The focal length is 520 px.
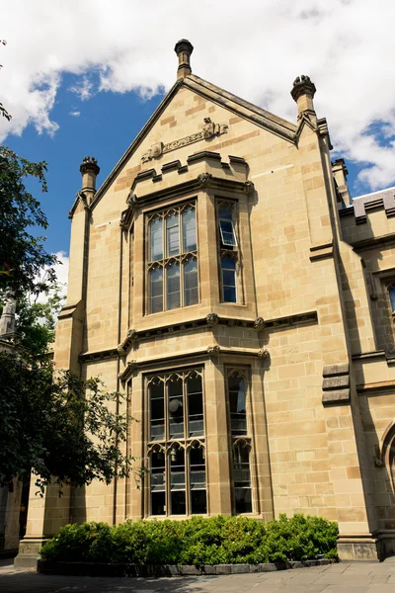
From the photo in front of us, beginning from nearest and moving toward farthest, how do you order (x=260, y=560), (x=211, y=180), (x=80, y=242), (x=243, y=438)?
(x=260, y=560) < (x=243, y=438) < (x=211, y=180) < (x=80, y=242)

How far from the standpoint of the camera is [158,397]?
1395 cm

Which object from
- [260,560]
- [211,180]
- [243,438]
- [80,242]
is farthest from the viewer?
[80,242]

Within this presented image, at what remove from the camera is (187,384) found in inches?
535

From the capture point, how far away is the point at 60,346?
16594 mm

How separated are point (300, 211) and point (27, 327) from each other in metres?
18.6

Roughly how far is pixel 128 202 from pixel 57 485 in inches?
342

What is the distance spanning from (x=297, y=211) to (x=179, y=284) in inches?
156

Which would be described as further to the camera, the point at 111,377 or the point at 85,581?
the point at 111,377

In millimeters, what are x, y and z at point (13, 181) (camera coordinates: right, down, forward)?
(-3499, -2186, 9961)

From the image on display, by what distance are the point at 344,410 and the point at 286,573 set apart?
350cm

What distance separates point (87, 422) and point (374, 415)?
670 cm

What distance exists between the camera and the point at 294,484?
492 inches

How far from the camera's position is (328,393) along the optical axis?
38.7 ft

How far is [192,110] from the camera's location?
1811cm

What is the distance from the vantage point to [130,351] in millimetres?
15109

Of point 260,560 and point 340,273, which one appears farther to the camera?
point 340,273

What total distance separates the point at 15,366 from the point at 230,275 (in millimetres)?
6830

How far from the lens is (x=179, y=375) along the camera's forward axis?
13.8 metres

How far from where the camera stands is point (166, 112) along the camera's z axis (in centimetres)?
1859

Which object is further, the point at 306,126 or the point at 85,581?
the point at 306,126

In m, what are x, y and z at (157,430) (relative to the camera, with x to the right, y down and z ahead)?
(-1.04, 3.48, 13.62)

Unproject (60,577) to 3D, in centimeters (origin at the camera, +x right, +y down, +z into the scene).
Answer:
(-304, 625, 1166)
